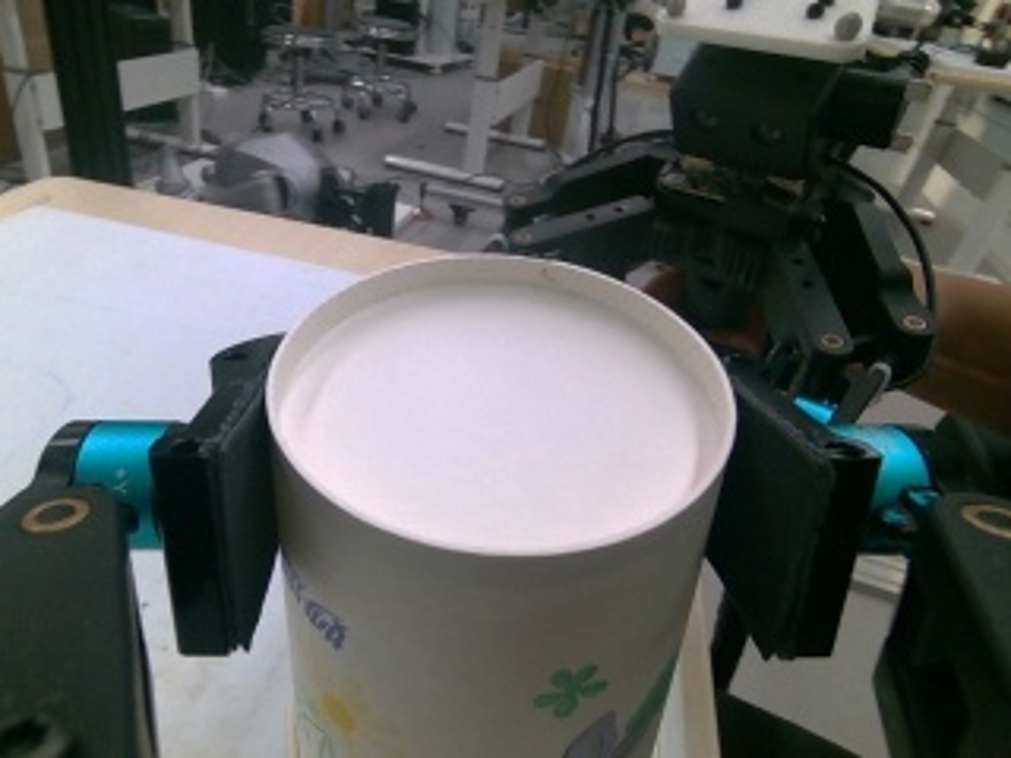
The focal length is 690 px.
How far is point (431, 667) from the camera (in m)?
0.078
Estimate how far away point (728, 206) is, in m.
0.205
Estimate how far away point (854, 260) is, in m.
0.190
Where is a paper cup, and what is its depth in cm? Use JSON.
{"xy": [500, 409], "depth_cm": 8.9}
